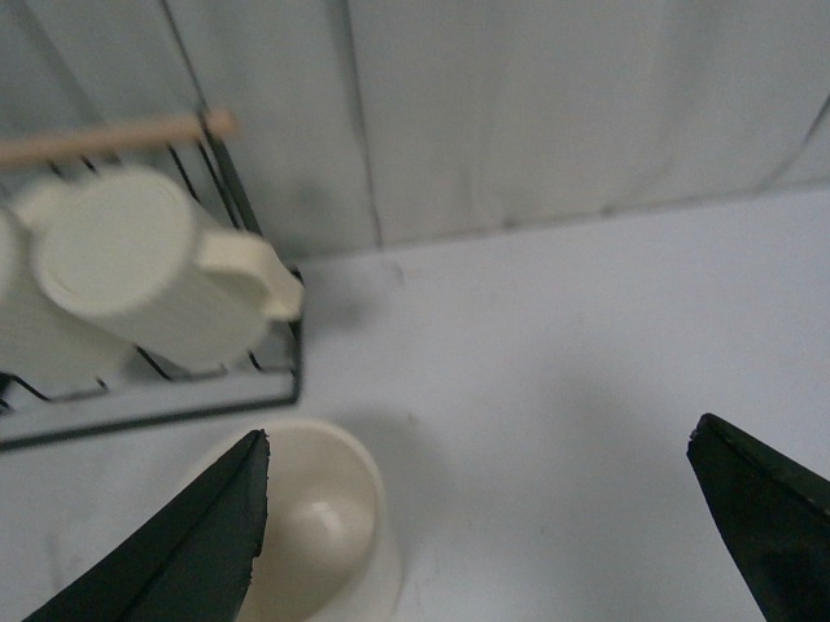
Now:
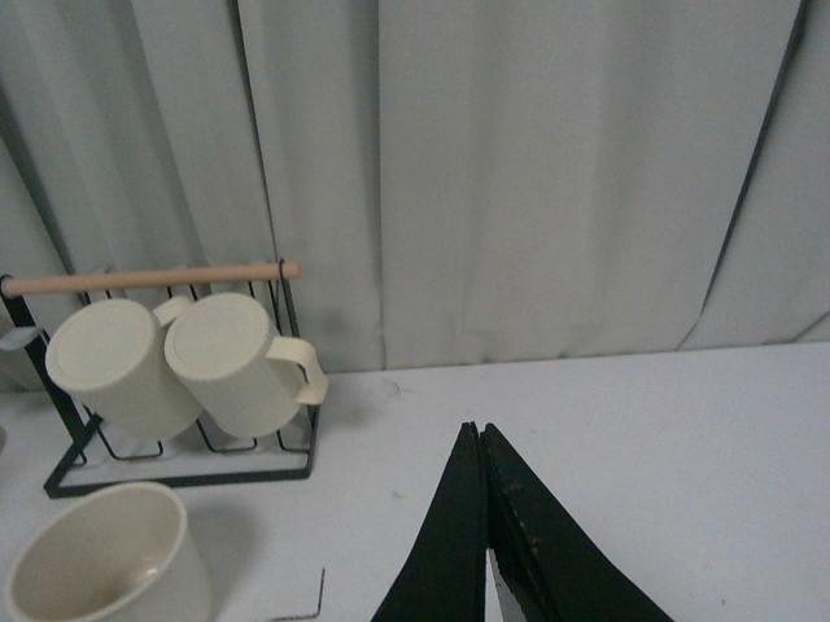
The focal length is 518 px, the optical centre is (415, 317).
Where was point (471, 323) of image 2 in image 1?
[492, 178]
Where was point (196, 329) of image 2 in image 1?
[81, 235]
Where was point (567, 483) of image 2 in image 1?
[633, 387]
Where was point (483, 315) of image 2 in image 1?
[508, 166]
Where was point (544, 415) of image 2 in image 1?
[592, 294]
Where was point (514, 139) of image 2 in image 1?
out of view
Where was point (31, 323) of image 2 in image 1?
out of view
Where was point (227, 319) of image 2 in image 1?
[127, 214]
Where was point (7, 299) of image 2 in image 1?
out of view
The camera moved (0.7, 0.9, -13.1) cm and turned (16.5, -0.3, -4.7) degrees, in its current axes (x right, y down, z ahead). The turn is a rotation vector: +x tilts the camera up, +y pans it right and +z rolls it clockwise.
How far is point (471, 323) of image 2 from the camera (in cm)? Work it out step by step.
Same point in image 1: (492, 178)
Lens distortion: small
Without the rotation = (492, 178) rotated by (-16.5, 0.3, 4.7) degrees = (497, 337)
Disparity in x = 497 - 471 = 26 px
Pixels from centre = 497 - 415 = 82 px
Depth = (focal length · move right - pixels from centre · move ahead) / disparity = (518 · 0.7 - 82 · (-13.1)) / 26 = (362.6 - (-1074.2)) / 26 = 1436.8 / 26 = 55.3 cm
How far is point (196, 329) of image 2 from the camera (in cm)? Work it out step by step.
Same point in image 1: (81, 235)
Lens distortion: small
Without the rotation = (81, 235) rotated by (-16.5, 0.3, 4.7) degrees = (90, 358)
Disparity in x = 90 - 196 = -106 px
Pixels from centre = 90 - 415 = -325 px
Depth = (focal length · move right - pixels from centre · move ahead) / disparity = (518 · 0.7 - (-325) · (-13.1)) / (-106) = (362.6 - 4257.5) / (-106) = -3894.9 / (-106) = 36.7 cm
